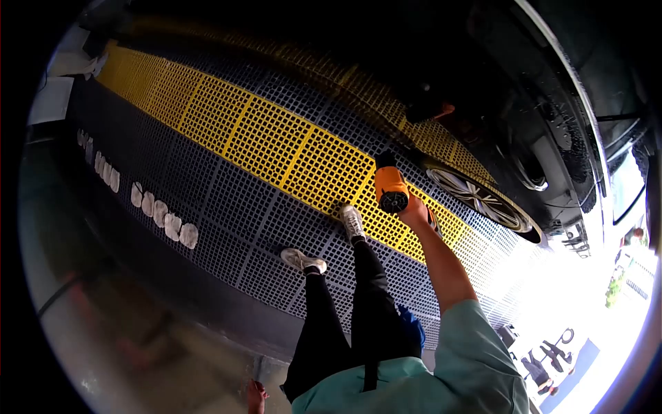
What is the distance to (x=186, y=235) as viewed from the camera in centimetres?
115.3

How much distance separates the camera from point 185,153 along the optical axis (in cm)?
105.7

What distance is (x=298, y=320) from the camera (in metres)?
1.38

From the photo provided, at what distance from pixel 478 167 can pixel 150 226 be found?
2.04m

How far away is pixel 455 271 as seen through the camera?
1.238 ft

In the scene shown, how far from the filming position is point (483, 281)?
5.361 feet

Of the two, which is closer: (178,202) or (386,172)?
(386,172)

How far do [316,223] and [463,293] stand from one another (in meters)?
0.98

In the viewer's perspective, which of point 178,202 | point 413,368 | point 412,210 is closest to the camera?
point 413,368

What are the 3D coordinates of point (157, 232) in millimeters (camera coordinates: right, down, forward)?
(-1404, 220, 1139)

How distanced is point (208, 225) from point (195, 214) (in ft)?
0.42

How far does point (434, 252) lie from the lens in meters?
0.46

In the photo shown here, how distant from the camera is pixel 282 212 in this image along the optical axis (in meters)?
1.20

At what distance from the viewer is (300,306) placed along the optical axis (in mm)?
1387

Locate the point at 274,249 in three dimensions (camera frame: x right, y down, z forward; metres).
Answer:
(-0.415, 0.286, 1.257)

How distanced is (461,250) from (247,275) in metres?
1.61

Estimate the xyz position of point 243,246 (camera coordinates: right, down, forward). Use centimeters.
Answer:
(-62.1, 26.9, 122.8)

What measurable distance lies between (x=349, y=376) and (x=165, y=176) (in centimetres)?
151.8

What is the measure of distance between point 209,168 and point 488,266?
239.7cm

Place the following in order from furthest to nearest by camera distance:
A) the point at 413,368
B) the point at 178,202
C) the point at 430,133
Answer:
the point at 178,202 > the point at 430,133 > the point at 413,368

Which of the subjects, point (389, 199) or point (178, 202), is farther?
point (178, 202)

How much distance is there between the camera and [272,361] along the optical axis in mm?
979

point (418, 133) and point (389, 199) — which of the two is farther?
point (418, 133)
